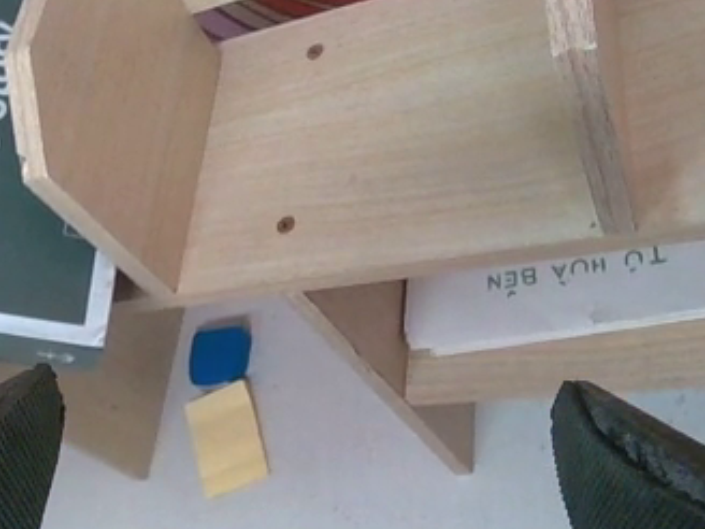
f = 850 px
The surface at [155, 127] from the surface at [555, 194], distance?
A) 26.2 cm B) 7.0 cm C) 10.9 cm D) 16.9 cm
D) 16.9 cm
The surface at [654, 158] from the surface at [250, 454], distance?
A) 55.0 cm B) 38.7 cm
B) 38.7 cm
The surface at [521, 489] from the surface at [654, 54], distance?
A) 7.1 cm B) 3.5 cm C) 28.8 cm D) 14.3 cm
C) 28.8 cm
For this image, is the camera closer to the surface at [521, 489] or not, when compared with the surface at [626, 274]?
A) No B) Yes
A) No
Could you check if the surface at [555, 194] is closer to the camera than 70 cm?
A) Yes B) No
A) Yes
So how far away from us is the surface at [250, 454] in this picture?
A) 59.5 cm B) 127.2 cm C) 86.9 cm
A) 59.5 cm
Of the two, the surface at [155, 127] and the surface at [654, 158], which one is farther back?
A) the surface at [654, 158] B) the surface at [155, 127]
B) the surface at [155, 127]
